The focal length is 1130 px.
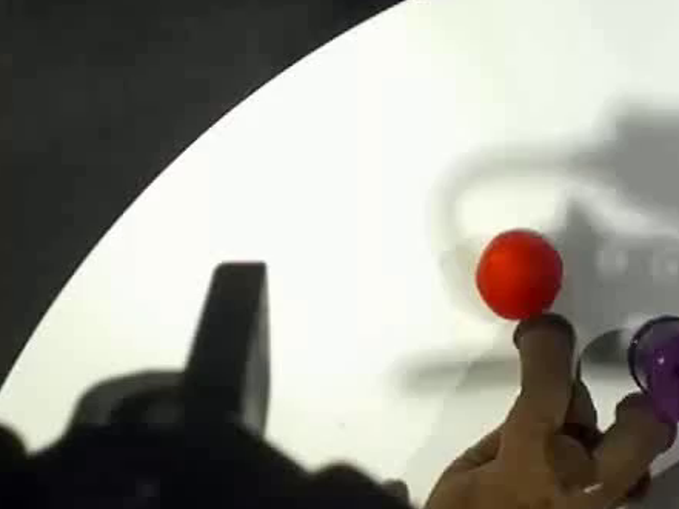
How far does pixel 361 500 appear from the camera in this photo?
97mm

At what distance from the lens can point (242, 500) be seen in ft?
0.321

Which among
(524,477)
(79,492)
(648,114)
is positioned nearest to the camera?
(79,492)

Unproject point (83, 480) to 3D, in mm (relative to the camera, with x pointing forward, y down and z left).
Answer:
(114, 22, 25)

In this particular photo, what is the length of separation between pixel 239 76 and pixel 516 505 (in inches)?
39.49

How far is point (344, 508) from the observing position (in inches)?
3.74

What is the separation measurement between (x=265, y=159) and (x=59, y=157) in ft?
3.035

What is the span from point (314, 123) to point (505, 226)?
118 millimetres

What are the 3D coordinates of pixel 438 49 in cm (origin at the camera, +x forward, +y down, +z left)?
(60.3, -11.1, -5.4)

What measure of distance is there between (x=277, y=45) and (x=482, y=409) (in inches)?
35.84

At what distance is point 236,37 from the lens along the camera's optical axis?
1446 mm

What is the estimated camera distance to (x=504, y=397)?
2.028 ft

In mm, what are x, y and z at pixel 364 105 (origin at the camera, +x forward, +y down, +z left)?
(609, -82, -14)

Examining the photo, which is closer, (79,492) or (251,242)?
(79,492)

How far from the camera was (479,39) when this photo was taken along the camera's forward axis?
0.600m

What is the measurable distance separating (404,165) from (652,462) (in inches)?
7.75

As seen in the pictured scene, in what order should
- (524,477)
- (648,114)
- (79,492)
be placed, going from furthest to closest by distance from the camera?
1. (648,114)
2. (524,477)
3. (79,492)

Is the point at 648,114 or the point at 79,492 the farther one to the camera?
the point at 648,114

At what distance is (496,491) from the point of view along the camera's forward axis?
0.546 meters

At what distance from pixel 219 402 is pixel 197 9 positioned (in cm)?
137.6

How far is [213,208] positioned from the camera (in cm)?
62.1

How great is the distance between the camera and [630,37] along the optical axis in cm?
59.3
